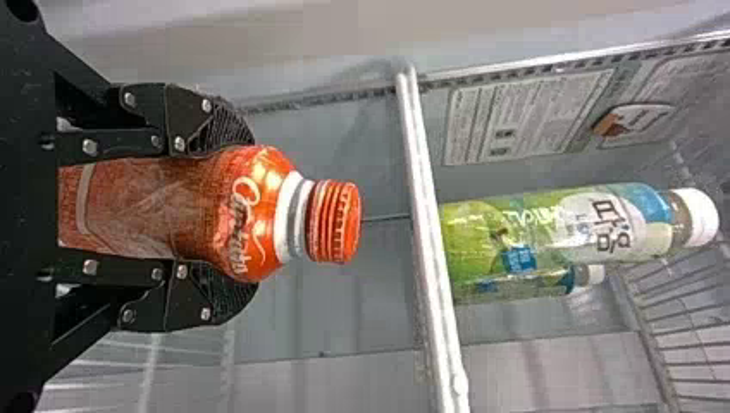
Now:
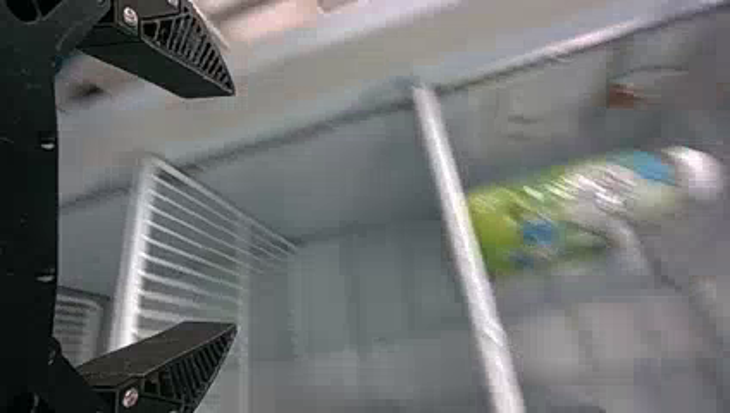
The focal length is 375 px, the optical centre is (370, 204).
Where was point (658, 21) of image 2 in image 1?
[668, 48]
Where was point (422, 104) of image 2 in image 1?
[405, 93]
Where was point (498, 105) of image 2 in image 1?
[485, 115]
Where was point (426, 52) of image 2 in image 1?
[416, 36]
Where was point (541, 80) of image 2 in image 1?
[536, 93]
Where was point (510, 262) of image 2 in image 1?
[477, 289]
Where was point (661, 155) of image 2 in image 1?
[657, 190]
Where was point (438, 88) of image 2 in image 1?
[422, 80]
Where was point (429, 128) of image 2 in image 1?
[410, 122]
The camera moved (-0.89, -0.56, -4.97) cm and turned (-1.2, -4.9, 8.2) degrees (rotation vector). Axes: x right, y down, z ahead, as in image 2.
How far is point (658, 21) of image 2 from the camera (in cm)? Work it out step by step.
Match in image 1: (668, 48)
Lens distortion: small
With the camera's turn undone = (668, 48) rotated by (1.2, 4.9, -8.2) degrees = (699, -20)
Parallax in x = 699 - 658 = 41 px
Pixels from centre = 699 - 370 = 329 px
Depth = (focal length · move right - pixels from centre · move ahead) / parallax = (375 · (-0.89) - 329 · (-4.97)) / 41 = (-333.75 - (-1635.13)) / 41 = 1301.38 / 41 = 31.7 cm
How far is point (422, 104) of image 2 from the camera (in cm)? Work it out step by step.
Match in image 1: (405, 93)
Lens distortion: small
With the camera's turn undone = (405, 93) rotated by (1.2, 4.9, -8.2) degrees = (421, 77)
Parallax in y = 77 - 104 = -27 px
Pixels from centre = 77 - 204 = -127 px
Depth = (focal length · move down - pixels from centre · move ahead) / parallax = (375 · (-0.56) - (-127) · (-4.97)) / (-27) = (-210 - 631.19) / (-27) = -841.19 / (-27) = 31.2 cm
